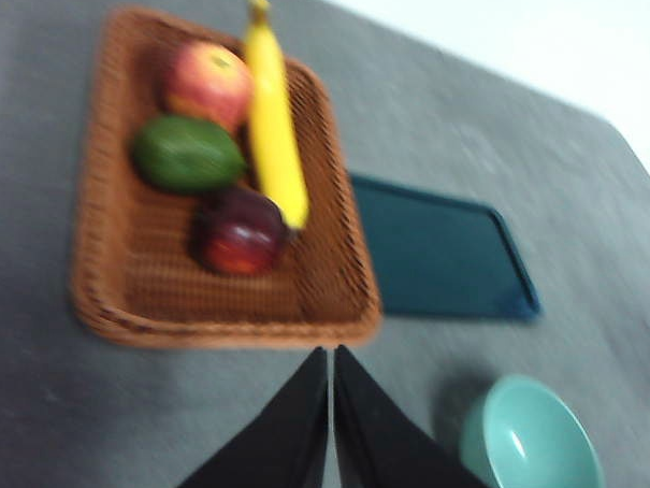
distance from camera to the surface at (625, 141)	1.059 m
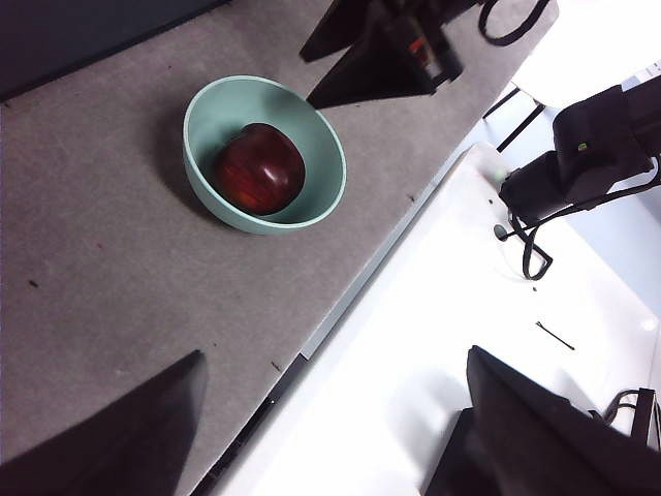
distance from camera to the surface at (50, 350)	0.267 m
